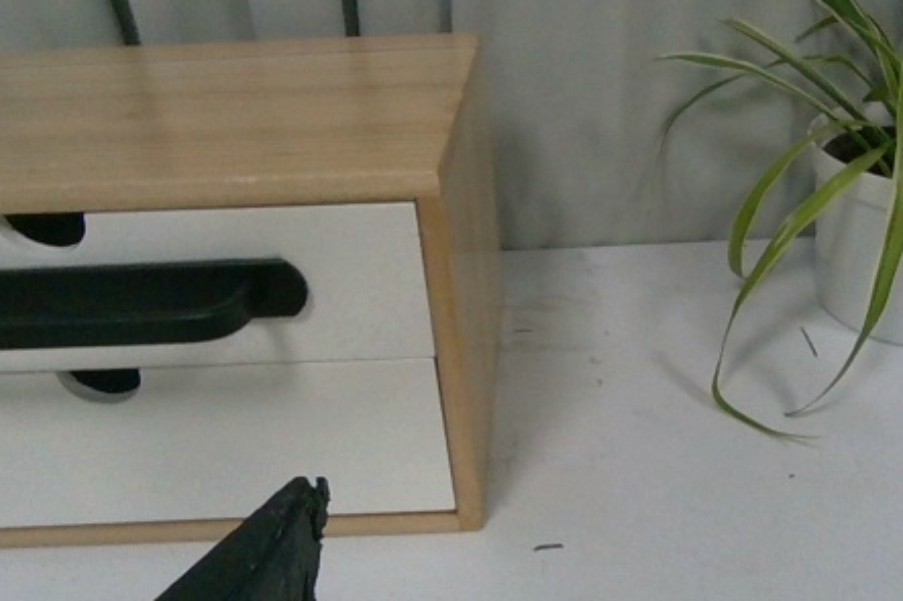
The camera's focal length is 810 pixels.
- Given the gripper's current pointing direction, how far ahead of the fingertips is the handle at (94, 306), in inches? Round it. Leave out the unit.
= 9
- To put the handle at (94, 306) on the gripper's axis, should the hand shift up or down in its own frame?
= down
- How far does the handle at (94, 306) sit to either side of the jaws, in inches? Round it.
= 8 to the left
